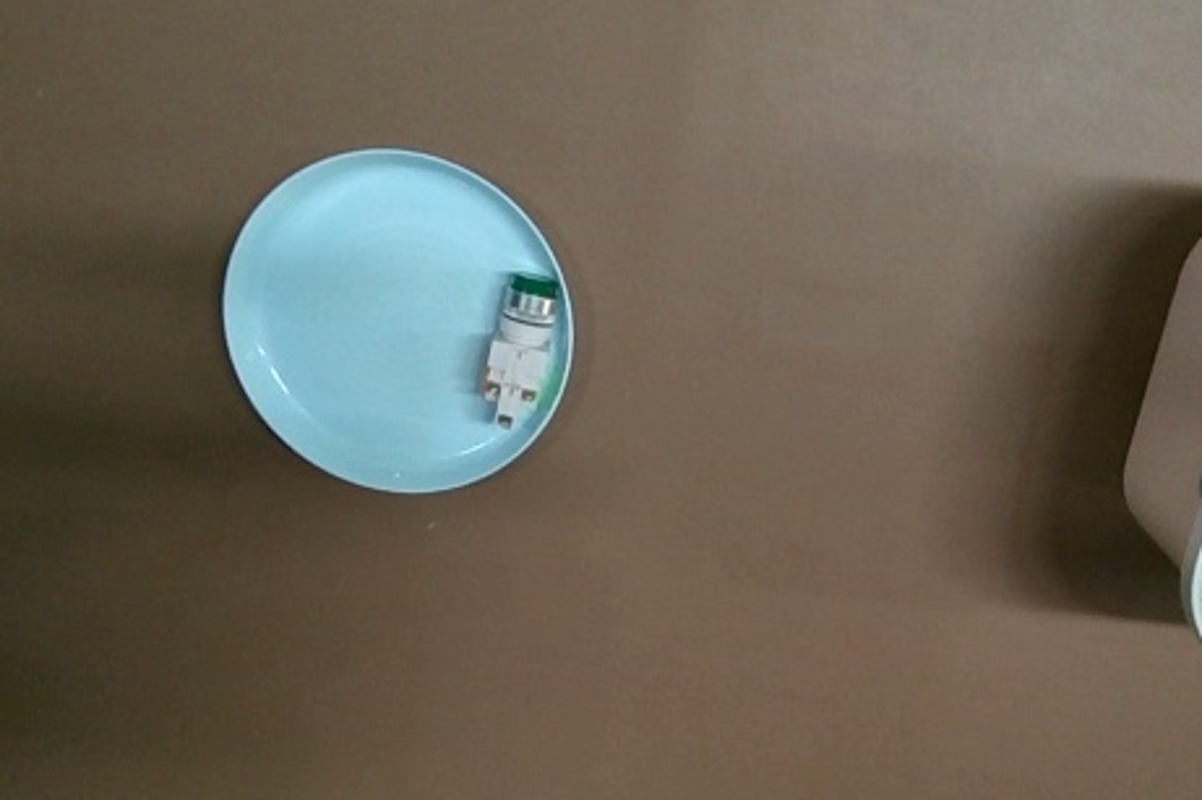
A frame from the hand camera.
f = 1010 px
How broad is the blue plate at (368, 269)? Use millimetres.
185

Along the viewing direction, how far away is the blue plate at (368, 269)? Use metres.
0.538

